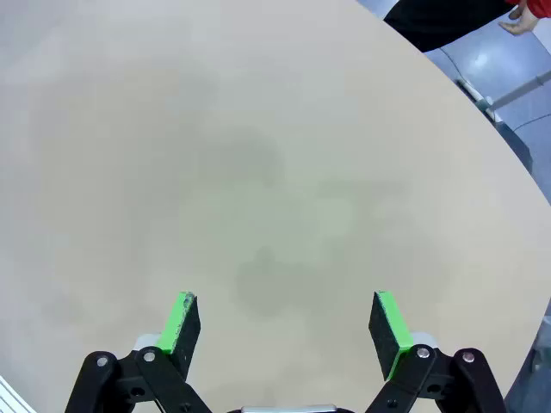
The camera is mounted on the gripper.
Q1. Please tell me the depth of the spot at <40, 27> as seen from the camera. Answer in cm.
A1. 24.6 cm

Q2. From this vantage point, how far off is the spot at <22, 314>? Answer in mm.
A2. 215 mm

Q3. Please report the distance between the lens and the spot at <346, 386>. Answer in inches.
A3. 10.3 in

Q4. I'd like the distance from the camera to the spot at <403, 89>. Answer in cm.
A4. 31.1 cm

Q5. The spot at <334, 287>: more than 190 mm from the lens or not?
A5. Yes

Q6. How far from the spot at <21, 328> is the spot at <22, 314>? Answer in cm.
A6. 1.5 cm

